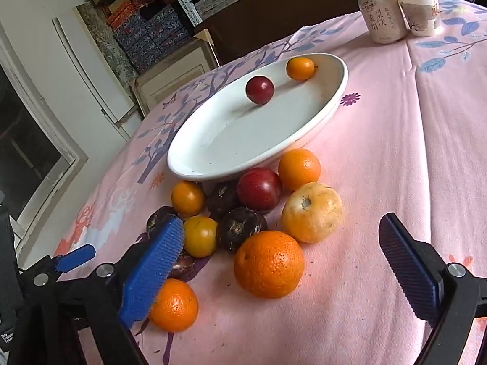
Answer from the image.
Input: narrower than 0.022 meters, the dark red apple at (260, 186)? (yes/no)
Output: No
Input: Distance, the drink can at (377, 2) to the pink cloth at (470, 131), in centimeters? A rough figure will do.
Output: 25 centimeters
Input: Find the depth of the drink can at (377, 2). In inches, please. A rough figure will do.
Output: 13 inches
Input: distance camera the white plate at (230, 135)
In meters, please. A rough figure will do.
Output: 0.35 meters
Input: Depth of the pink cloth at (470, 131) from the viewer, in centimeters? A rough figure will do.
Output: 17 centimeters
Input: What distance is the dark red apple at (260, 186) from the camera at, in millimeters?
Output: 207 millimeters
